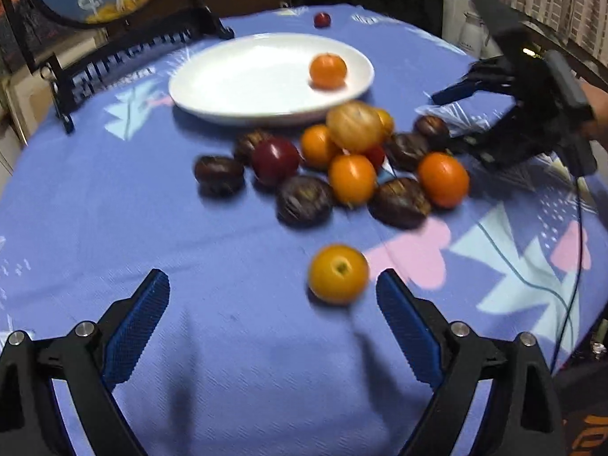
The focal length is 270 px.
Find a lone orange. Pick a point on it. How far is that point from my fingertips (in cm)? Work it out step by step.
Where the fingertips would meet: pixel (271, 269), depth ≈ 13.1 cm
Lone orange: pixel (338, 274), depth ≈ 13.7 cm
Forward = object depth − fingertip depth = 13.7 − 13.1 = 0.6 cm
Right of the fingertips ≈ 3.5 cm
Down from the fingertips ≈ 0.5 cm
Total distance = √(forward² + right² + down²) = √(0.6² + 3.5² + 0.5²) = 3.6 cm
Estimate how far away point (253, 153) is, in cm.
20.9
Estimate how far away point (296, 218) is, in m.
0.19
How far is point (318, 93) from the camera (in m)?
0.31
